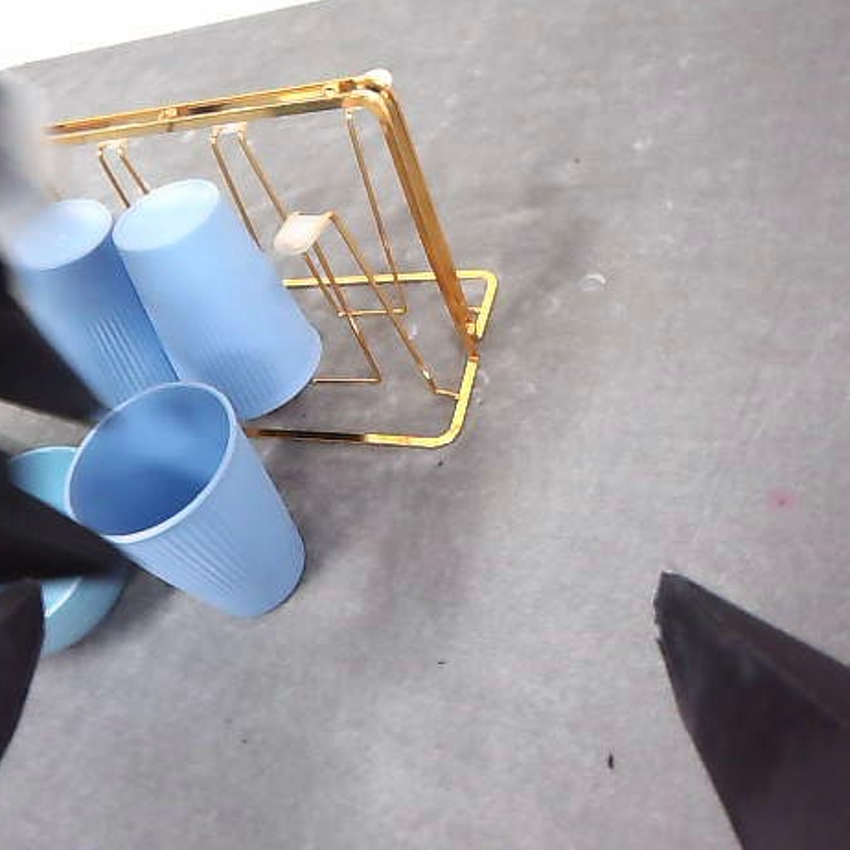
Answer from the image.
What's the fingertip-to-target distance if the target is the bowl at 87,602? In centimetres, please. 32.1 cm
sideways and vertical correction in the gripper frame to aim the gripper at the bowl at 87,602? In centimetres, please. left by 12.9 cm, then down by 16.6 cm
